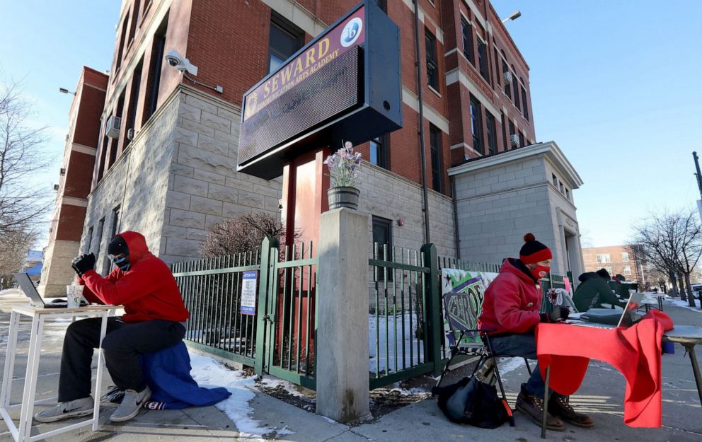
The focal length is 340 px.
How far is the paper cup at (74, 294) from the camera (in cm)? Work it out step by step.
Edge pixels: (74, 284), (74, 308)
Physical size ≈ 19.7 cm
Size in pixels = 308 - 284 = 24 px
Distance = focal length × physical size / size in pixels = 340 × 19.7 / 24 = 279.1 cm
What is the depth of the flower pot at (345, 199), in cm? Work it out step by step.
Edge pixels: (327, 198), (358, 198)
Physical size ≈ 35.0 cm
Size in pixels = 358 - 327 = 31 px
Distance = focal length × physical size / size in pixels = 340 × 35.0 / 31 = 383.9 cm
